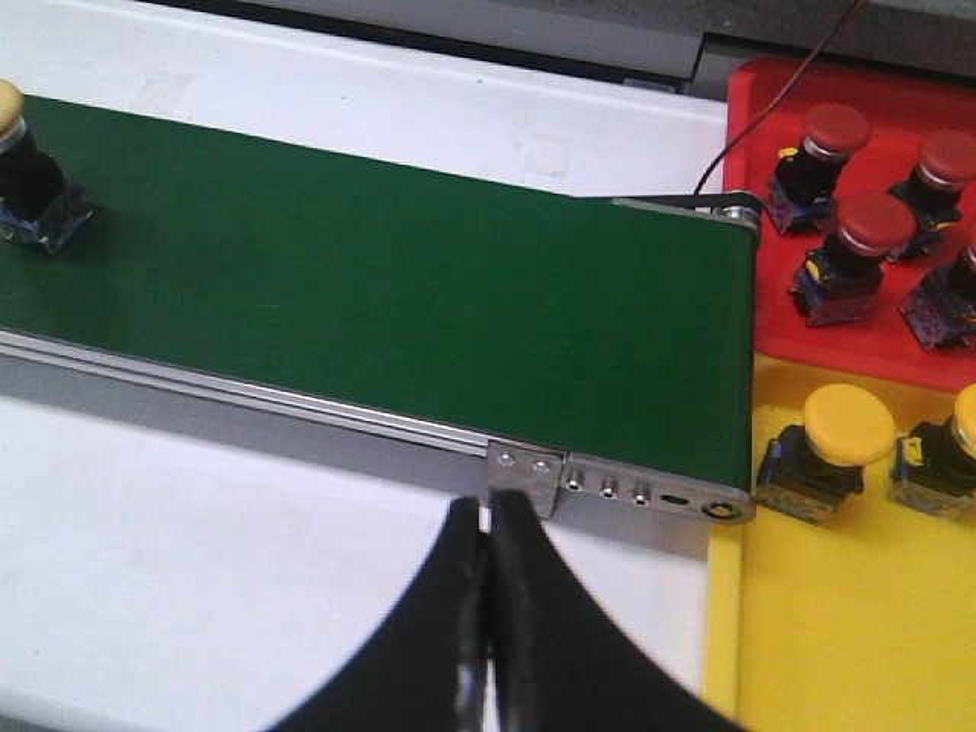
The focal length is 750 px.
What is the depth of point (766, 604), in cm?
35.0
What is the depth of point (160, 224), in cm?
37.7
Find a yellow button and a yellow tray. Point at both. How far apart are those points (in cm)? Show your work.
Yellow button: pixel (848, 423), depth ≈ 31.6 cm
Yellow tray: pixel (842, 621), depth ≈ 34.6 cm
Gap across the image ≈ 9.4 cm
Depth gap = 34.6 - 31.6 = 3.0 cm
Total distance = √(gap across the image² + depth gap²) = √(9.4² + 3.0²) = 9.9 cm
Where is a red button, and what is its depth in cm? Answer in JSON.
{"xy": [839, 128], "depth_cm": 42.1}
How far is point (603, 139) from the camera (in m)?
0.526
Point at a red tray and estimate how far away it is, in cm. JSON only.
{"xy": [903, 107], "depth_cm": 51.9}
